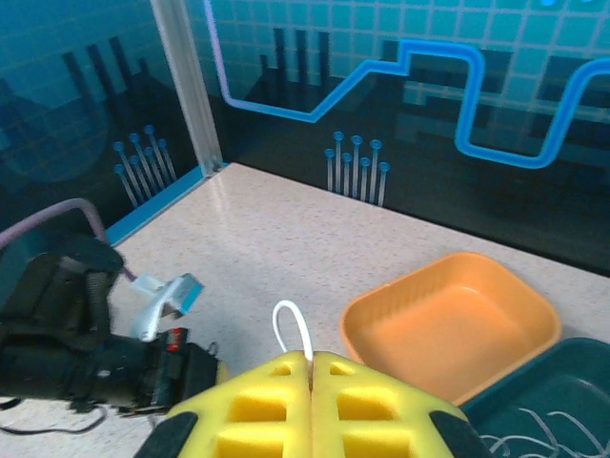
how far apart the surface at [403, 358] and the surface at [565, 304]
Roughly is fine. roughly 0.25m
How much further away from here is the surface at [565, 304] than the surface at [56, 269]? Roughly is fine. roughly 0.27m
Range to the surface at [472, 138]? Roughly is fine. roughly 0.55m
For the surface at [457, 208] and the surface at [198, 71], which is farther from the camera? the surface at [198, 71]
